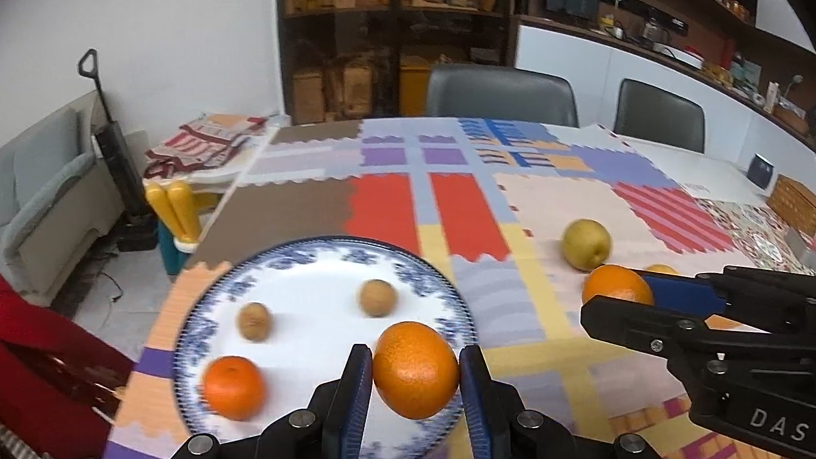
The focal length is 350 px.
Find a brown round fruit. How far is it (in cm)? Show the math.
Pixel: (377, 294)
Edge pixels: (358, 298), (397, 298)
Size in pixels = 397 − 358 = 39 px
Physical size ≈ 2.7 cm
Distance from the camera = focal length × physical size / size in pixels = 350 × 2.7 / 39 = 24.2 cm
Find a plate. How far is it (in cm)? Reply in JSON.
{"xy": [308, 282], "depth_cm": 27.0}
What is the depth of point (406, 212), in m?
0.361
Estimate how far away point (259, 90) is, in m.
1.305
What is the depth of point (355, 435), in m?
0.080
